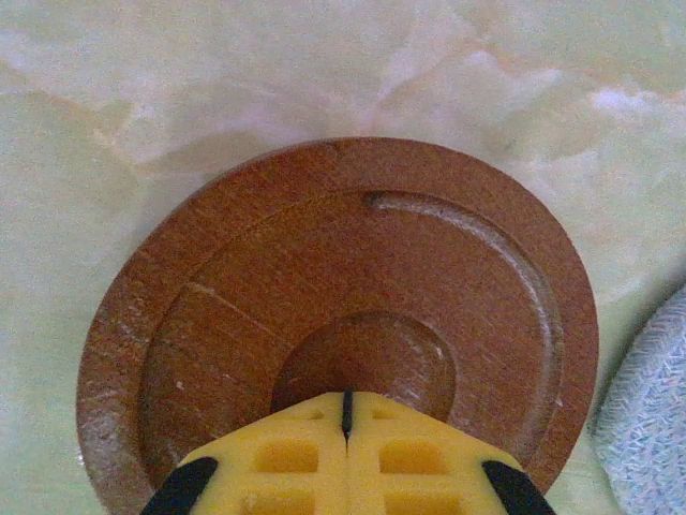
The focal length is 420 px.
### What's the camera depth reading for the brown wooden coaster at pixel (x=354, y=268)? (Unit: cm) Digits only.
8.5

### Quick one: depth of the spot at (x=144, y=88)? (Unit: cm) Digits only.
7.3

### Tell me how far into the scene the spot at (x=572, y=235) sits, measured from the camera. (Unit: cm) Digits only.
9.9

